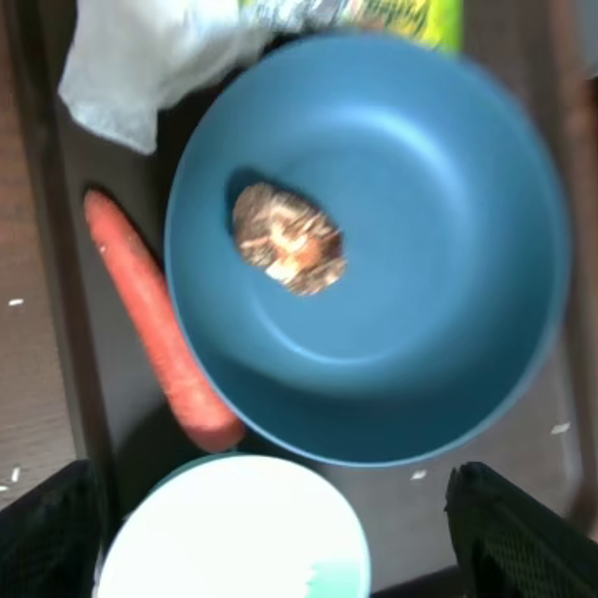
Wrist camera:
1. how far forward along the approach axis is the carrot at [213, 426] relative to the finger tips
In centimeters, please. No need to be exact.
13 cm
2. to get to the white tissue at [156, 47], which way does the gripper go and how far on each axis
In centimeters, please. No need to be exact.
Left: 6 cm; up: 7 cm; forward: 21 cm
3. I need to line up with the carrot at [213, 426]. How far sideways, in centimeters? No need to be exact.
Left: 3 cm
